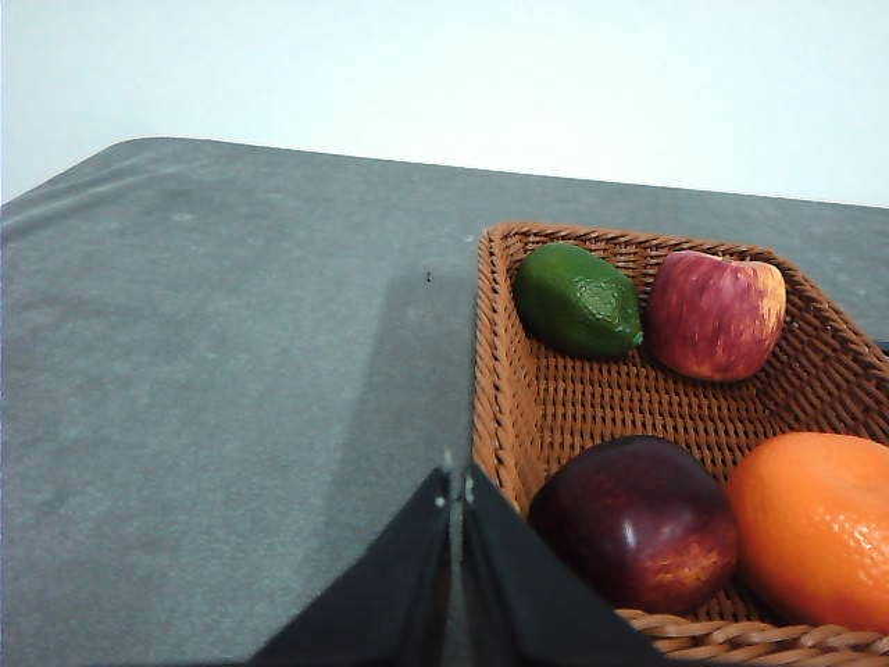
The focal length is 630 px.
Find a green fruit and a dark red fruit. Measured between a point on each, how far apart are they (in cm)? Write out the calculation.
Green fruit: at (578, 299), depth ≈ 35.0 cm
Dark red fruit: at (636, 523), depth ≈ 19.6 cm
Difference in the image plane ≈ 7.8 cm
Depth difference = 35.0 - 19.6 = 15.4 cm
Distance = √(difference in the image plane² + depth difference²) = √(7.8² + 15.4²) = 17.3 cm
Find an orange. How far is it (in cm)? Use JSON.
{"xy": [813, 525], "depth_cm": 20.6}
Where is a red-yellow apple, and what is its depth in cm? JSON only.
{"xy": [716, 316], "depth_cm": 32.8}
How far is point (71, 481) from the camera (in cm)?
27.3
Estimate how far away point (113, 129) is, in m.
0.706
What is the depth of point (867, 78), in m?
0.661
